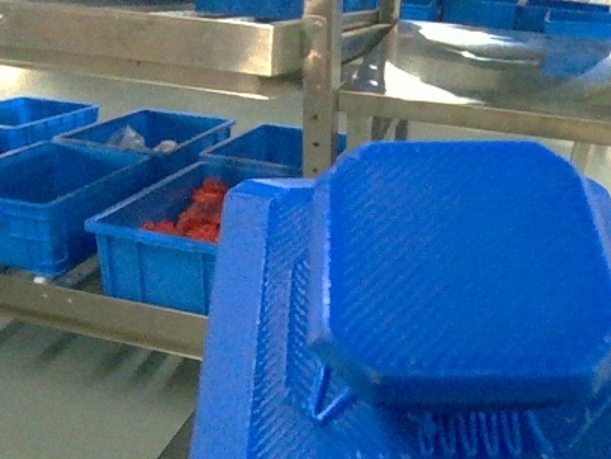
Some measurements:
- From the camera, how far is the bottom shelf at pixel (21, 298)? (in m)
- 1.282 metres
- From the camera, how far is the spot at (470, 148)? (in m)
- 0.070 metres
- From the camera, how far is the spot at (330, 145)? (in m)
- 1.029 metres
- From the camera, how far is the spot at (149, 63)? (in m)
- 0.924 metres
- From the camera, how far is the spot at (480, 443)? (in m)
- 0.063 metres
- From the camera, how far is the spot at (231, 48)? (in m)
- 0.872 metres
